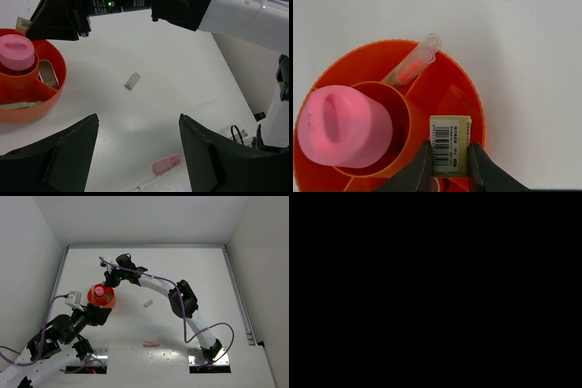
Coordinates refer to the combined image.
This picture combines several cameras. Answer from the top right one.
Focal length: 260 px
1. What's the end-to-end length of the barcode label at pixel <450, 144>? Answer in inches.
1.1
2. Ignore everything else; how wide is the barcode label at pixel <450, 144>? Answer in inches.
0.6
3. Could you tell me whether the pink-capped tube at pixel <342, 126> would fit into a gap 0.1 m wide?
Yes.
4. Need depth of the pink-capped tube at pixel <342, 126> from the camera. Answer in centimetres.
12.3
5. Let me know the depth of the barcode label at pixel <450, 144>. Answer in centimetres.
13.8
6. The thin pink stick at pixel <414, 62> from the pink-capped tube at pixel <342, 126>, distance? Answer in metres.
0.075
